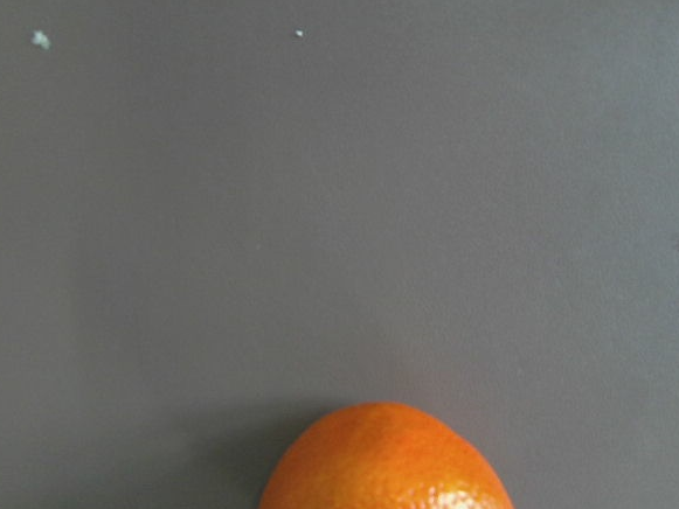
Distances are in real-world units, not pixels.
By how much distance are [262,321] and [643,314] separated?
0.410 feet

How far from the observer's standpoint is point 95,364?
7.14 inches

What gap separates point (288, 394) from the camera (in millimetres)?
180

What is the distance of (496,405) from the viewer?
17.9 centimetres

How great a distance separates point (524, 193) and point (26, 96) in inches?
6.57

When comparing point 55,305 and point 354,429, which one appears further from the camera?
point 55,305

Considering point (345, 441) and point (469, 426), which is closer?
point (345, 441)

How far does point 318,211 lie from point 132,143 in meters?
0.065

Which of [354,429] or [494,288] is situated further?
[494,288]

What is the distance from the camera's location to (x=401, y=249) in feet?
0.581

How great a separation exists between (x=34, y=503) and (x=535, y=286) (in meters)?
0.183

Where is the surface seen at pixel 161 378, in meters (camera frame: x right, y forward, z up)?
(-0.059, 0.181, -0.042)

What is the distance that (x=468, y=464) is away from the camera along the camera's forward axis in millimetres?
140

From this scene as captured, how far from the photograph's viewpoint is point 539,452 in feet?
0.588

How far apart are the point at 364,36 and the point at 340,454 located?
0.417 feet

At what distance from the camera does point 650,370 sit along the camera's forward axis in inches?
6.98

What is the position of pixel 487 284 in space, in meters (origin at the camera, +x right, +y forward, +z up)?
(0.049, 0.177, -0.010)

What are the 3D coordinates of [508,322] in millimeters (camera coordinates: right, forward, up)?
(56, 177, -22)

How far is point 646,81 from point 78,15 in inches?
7.33

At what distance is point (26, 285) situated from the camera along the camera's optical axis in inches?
7.11

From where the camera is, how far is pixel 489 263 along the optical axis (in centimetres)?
17.7
